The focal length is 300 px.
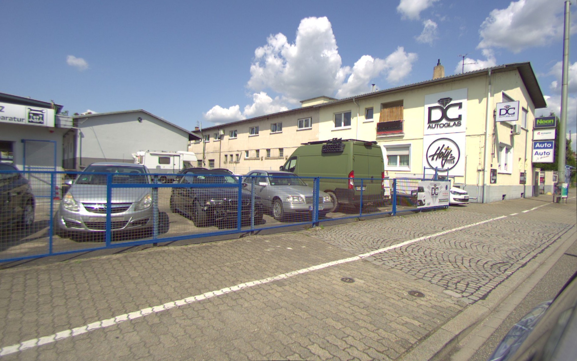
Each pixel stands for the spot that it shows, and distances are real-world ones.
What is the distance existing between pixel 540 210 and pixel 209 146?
3735 cm

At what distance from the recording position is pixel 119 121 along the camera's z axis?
30277mm

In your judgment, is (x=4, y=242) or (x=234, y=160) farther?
(x=234, y=160)

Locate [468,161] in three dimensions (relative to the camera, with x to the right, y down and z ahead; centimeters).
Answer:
(1081, -90, 1756)

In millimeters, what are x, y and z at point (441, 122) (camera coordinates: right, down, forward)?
(9832, -3253, 18683)

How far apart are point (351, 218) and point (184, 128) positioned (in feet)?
96.2

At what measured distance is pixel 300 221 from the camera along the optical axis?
8206 millimetres

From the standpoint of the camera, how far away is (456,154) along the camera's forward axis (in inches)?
710

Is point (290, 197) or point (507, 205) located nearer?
point (290, 197)

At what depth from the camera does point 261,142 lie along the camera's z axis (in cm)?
3336

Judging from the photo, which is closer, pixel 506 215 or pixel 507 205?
pixel 506 215

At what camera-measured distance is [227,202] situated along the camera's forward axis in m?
6.76

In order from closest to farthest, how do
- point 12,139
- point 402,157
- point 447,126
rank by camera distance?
point 12,139, point 447,126, point 402,157

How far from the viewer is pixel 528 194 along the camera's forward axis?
22351 millimetres

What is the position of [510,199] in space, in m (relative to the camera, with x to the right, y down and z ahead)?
(13.97, 1.35, 18.43)

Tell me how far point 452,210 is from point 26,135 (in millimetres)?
16852

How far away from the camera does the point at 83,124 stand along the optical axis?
93.0 feet

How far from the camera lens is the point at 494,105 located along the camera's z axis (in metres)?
16.6

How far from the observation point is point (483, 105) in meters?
17.0

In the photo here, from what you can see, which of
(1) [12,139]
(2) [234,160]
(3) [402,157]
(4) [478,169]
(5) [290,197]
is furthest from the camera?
(2) [234,160]

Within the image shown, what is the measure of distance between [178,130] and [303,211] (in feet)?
99.1

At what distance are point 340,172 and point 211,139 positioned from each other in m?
34.8

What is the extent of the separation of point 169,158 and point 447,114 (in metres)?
21.9
